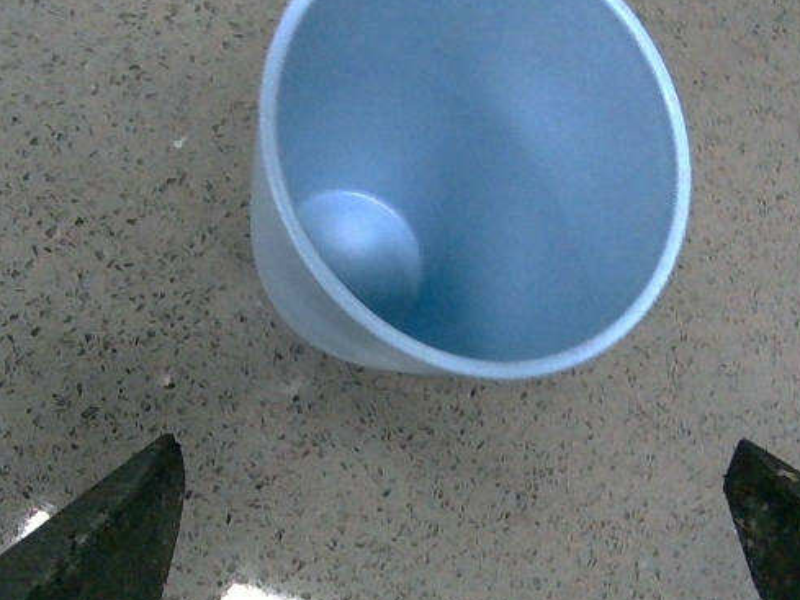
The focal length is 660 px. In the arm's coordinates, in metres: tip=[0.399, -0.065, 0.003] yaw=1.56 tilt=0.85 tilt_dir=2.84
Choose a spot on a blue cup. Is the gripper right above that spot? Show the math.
Blue cup: at (473, 170)
Spot straight below the gripper: (303, 505)
Offset right in the image ≈ 0.028 m
Offset up in the image ≈ 0.086 m
Image right, in the arm's axes = (cos(yaw), sin(yaw)) = (cos(1.56), sin(1.56)) = (0.011, 1.000)
Image up, in the arm's axes = (-sin(yaw), cos(yaw)) = (-1.000, 0.011)
Move = offset right × image right + offset up × image up = 0.028 × (0.011, 1.000) + 0.086 × (-1.000, 0.011) = (-0.086, 0.029) m
Target = tip + move = (0.399, -0.065) + (-0.086, 0.029) = (0.313, -0.036) m
Length of the move = √((-0.086)² + 0.029²) = 0.091 m
Lined up (within 0.02 m)? 0.091 ≥ 0.02, so no
